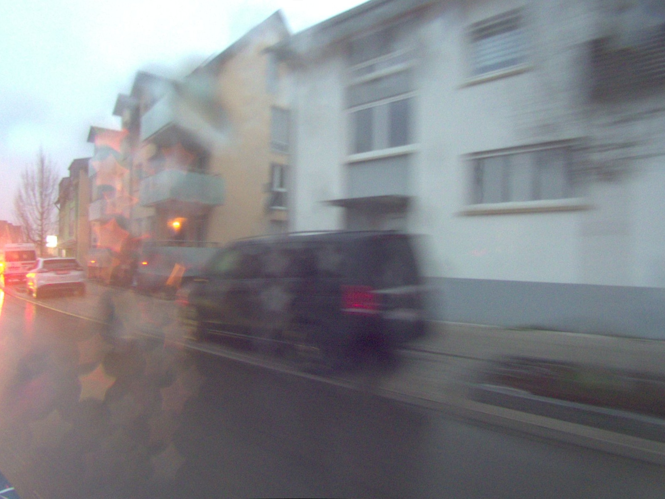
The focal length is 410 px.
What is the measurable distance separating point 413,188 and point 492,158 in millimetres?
1842

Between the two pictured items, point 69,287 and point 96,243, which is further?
point 96,243

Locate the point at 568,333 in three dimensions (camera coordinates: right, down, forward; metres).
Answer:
(4.33, 1.51, 8.01)

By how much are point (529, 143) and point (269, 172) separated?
13.6m

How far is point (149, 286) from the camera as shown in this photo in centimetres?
1889

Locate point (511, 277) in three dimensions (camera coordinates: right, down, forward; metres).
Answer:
(3.60, 0.55, 8.73)

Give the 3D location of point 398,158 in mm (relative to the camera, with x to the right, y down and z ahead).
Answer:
(1601, -2182, 10350)

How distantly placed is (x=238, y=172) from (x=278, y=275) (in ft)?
44.5

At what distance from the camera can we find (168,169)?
15.2 m

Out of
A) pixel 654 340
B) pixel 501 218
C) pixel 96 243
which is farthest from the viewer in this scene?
pixel 96 243

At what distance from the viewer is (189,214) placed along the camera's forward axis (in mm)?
18904

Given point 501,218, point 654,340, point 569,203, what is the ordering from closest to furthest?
point 654,340 < point 569,203 < point 501,218

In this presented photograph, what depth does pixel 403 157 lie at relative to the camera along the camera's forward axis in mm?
10282

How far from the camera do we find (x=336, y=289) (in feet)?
16.9

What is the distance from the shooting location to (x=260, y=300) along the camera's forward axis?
612 centimetres

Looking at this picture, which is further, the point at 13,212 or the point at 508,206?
the point at 13,212

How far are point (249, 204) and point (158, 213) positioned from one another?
13.5 feet

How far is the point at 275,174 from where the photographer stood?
816 inches

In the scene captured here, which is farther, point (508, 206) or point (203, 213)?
point (203, 213)

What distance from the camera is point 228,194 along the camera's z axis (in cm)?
1809

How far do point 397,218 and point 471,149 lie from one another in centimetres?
230

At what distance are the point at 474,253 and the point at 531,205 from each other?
4.60 ft

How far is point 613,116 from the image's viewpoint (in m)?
4.49
